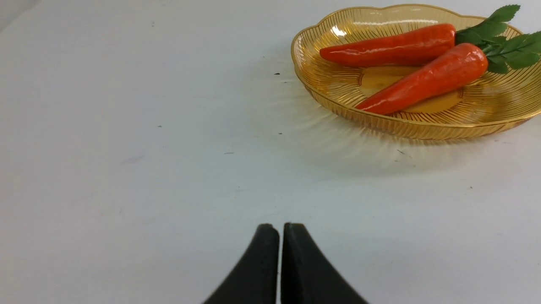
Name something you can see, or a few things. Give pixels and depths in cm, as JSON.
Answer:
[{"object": "amber plate", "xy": [338, 89], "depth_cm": 40.5}]

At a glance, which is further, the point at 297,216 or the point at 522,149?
the point at 522,149

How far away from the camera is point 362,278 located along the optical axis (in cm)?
25.1

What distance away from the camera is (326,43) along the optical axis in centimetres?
44.5

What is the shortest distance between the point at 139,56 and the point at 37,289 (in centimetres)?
32.1

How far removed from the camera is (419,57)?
413 mm

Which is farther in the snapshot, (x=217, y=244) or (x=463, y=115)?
(x=463, y=115)

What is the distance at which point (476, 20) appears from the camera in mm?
433

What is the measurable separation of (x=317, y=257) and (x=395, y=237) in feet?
0.657

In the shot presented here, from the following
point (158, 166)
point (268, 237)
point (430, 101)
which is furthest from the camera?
point (430, 101)

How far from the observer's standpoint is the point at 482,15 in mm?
562

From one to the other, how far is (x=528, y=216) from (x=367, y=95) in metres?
0.182

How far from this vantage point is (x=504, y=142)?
351 mm

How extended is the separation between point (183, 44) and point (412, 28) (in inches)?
11.44

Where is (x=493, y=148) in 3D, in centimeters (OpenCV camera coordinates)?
(19.9, -0.7, 34.5)

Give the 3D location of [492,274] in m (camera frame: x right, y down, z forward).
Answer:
(0.145, 0.078, 0.253)

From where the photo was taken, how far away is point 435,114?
372 millimetres

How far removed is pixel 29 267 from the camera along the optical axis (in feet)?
0.860
